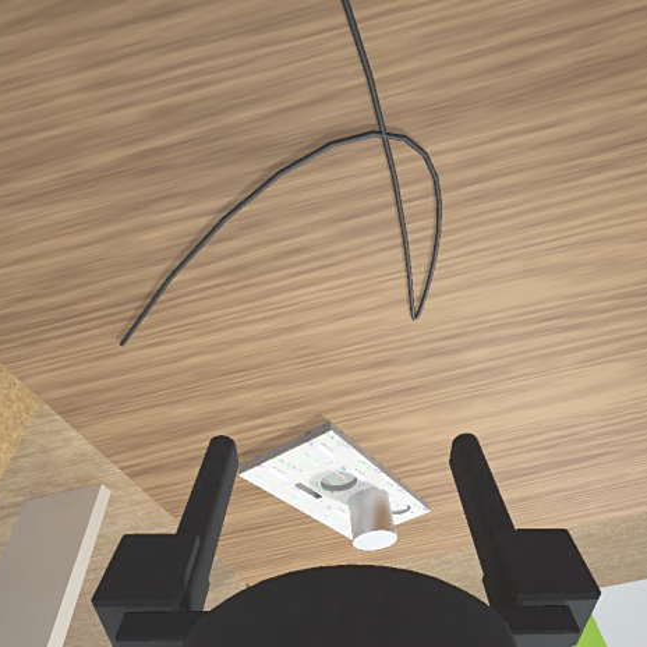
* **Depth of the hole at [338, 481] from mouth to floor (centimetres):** 0.7 centimetres
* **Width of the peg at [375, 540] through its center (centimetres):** 4.3 centimetres
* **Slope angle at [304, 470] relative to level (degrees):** 0 degrees
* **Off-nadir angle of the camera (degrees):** 40 degrees
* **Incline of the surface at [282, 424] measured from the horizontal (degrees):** 0 degrees
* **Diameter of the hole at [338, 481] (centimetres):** 3.6 centimetres
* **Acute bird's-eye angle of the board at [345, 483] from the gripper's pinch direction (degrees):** 57 degrees
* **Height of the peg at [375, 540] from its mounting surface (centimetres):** 4.3 centimetres
